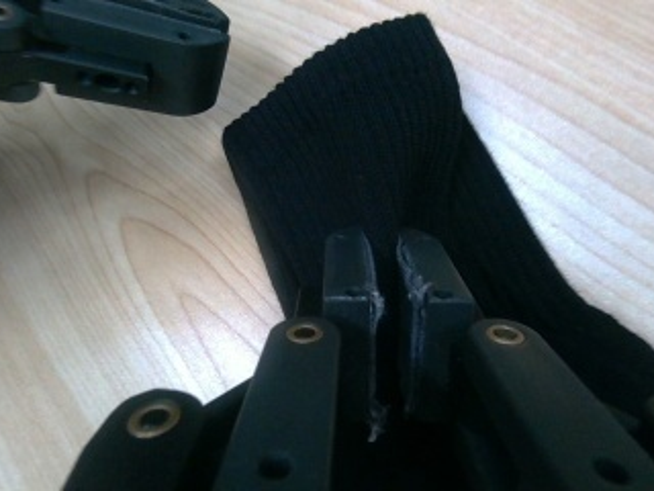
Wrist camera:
### Estimate the distance from the camera to the point at (511, 105). [cm] Roughly is fine.
14

### Is the point at (25, 387) nearer the camera than the point at (182, 48), or is it the reverse?
point at (182, 48)

### How far from the camera would you say the point at (638, 287) is? [cm] Roughly is fine.
11

### For this image, determine the depth of the sock at (362, 131). [cm] Roughly is fine.
11

### Can you measure the sock at (362, 131) to the point at (182, 48)? [cm] Roughly is fine.
5

### How far away does the point at (591, 95) sit from the point where this was shot? [cm] Roughly is fine.
13

